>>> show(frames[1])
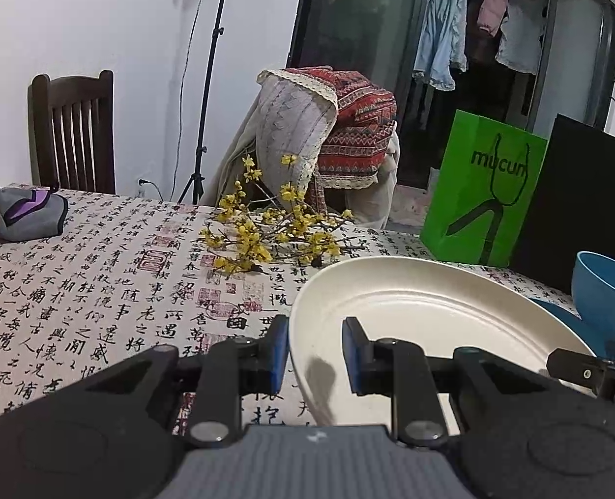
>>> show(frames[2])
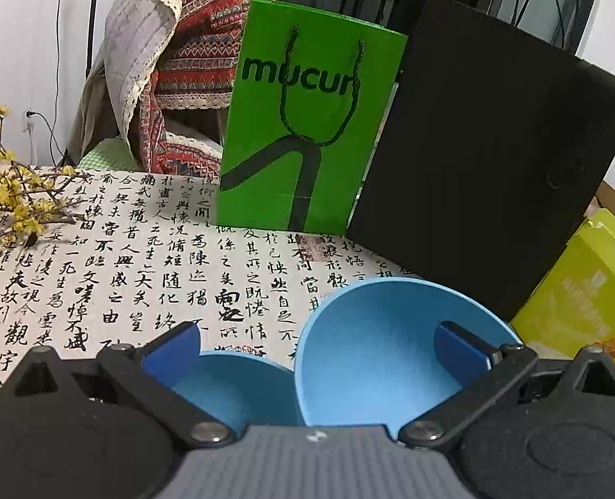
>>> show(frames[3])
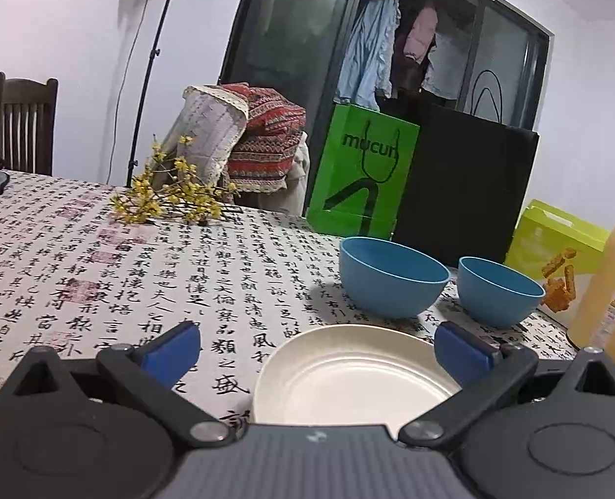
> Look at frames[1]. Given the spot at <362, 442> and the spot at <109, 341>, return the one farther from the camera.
The farther one is the spot at <109, 341>.
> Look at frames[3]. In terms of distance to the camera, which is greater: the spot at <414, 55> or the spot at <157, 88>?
Farther: the spot at <414, 55>
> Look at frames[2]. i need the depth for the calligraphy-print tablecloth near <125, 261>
Around 378 mm.
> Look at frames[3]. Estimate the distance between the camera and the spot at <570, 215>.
590 mm from the camera.
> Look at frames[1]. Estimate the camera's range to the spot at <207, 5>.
The spot at <207, 5> sits about 1430 mm away.
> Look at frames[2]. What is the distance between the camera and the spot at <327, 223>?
The depth is 492 mm.
